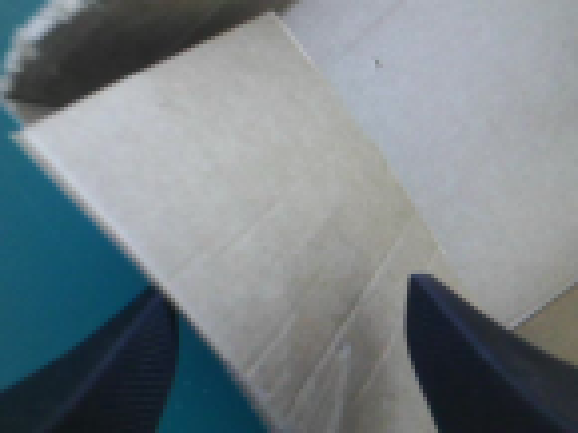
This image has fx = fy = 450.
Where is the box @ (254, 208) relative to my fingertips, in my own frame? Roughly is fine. left 1 cm / up 2 cm / forward 2 cm
